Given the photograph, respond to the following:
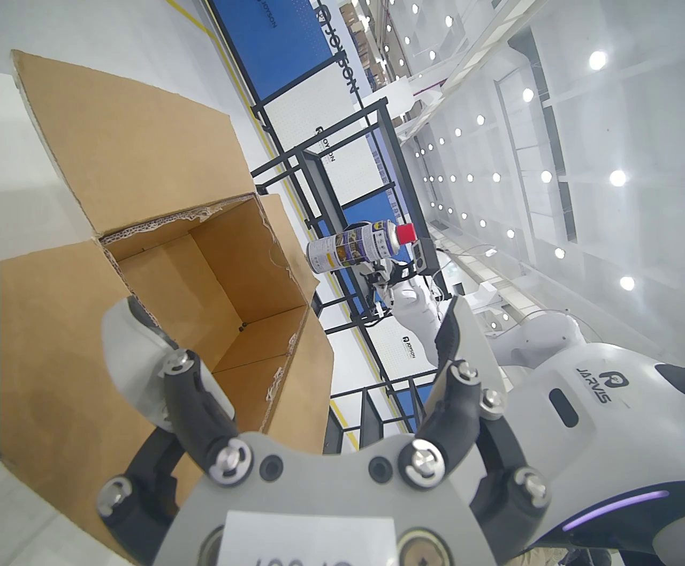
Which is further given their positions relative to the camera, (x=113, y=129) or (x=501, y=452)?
(x=113, y=129)

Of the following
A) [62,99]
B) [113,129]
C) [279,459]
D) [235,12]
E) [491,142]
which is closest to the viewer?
[279,459]

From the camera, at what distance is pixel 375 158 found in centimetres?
280.4

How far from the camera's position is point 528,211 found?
444.7cm

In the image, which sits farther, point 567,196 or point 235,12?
point 567,196

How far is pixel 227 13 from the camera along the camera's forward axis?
2.50 meters

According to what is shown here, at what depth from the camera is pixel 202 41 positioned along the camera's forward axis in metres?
2.24

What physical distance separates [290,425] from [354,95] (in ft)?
10.78

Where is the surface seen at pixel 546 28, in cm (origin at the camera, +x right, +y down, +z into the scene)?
(299.1, -353.3, 301.8)

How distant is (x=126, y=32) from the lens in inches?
52.72

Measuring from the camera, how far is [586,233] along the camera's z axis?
3845mm

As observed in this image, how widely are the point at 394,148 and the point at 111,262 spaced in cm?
95.0

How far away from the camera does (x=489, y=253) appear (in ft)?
18.07

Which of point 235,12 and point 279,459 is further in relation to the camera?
point 235,12

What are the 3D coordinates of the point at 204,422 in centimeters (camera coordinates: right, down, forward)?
(-3.5, 3.8, 7.1)

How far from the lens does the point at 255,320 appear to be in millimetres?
520

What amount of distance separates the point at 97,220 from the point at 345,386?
2.82m

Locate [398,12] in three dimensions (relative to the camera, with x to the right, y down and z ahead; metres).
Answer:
(1.206, -4.628, 3.972)

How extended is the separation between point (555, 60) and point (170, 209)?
17.675 ft

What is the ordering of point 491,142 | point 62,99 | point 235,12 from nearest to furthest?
1. point 62,99
2. point 235,12
3. point 491,142

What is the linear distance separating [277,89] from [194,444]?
3519mm

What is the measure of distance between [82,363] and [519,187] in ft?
19.30

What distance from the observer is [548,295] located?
4465mm
